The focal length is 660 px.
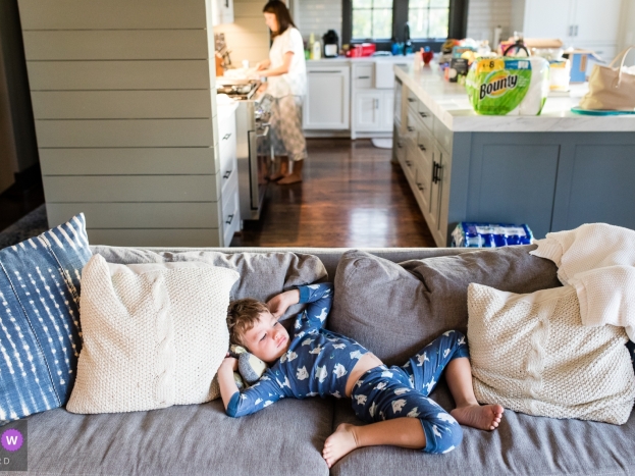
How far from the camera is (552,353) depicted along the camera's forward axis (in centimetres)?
176

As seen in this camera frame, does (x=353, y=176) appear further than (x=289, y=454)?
Yes

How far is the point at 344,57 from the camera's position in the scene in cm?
728

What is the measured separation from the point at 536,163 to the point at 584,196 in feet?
1.00

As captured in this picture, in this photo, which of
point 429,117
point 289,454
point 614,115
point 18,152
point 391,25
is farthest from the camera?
point 391,25

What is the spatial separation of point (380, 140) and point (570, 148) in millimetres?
4148

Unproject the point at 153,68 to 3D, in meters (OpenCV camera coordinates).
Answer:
(-0.83, -0.86, 3.33)

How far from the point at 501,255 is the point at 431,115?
2121mm

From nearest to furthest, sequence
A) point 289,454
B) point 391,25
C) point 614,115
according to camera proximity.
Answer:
point 289,454, point 614,115, point 391,25

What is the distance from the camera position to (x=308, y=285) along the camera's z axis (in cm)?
200

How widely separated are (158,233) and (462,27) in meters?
5.11

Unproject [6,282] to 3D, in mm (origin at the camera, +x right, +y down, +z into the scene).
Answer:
(-817, 118, 1728)

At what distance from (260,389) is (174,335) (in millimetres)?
273

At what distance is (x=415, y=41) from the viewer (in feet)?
24.7

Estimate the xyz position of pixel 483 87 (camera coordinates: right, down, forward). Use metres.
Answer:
(0.79, -0.72, 3.15)

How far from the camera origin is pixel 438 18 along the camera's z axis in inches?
295

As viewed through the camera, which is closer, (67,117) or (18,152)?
(67,117)

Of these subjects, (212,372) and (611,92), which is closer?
(212,372)

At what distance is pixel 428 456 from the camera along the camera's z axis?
1.57 metres

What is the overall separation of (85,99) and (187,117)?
53 cm

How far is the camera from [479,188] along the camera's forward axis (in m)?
3.32

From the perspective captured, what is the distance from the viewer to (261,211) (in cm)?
494

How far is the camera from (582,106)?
129 inches
